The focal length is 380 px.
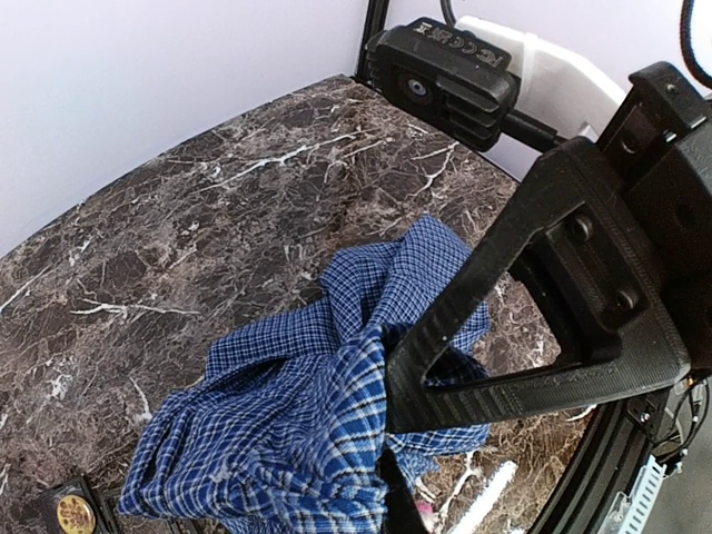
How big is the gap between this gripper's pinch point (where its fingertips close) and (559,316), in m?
0.073

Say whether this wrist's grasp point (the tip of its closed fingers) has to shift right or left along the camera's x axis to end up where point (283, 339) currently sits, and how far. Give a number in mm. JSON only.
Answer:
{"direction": "left", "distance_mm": 61}

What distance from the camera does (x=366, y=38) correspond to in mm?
701

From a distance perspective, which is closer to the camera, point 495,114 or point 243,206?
point 495,114

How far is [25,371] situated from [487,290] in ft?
1.598

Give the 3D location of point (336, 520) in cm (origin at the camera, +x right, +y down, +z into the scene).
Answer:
(-0.3, 5.1, 6.5)

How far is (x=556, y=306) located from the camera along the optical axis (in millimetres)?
103

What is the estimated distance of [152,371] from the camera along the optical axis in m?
0.355

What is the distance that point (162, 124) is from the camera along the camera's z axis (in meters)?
0.511

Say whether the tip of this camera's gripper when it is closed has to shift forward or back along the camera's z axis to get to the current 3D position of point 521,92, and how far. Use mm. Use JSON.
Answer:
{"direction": "forward", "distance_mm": 22}

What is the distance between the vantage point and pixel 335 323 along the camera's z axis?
326 mm

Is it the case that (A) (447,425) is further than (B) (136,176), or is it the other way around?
(B) (136,176)

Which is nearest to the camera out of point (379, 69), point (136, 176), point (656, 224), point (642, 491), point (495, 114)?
point (656, 224)

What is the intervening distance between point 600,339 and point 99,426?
16.58 inches

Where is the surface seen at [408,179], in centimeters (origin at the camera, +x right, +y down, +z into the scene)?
(8.8, -12.9, 56.4)

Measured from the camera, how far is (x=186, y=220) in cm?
46.9

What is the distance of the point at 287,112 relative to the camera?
62.6cm

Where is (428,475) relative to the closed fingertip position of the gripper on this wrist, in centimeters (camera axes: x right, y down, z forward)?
(7.5, 15.3, 24.0)

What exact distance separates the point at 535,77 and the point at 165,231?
46.1 centimetres

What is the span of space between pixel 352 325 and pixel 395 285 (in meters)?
0.054

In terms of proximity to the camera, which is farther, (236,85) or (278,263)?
(236,85)

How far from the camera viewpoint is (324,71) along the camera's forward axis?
2.301ft

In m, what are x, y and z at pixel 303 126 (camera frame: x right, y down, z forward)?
(-0.079, -0.232, 0.608)

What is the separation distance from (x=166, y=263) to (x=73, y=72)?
0.931ft

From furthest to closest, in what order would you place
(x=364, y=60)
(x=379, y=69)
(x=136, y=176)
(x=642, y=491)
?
(x=364, y=60) → (x=136, y=176) → (x=642, y=491) → (x=379, y=69)

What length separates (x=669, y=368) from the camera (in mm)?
63

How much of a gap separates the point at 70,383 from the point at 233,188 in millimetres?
332
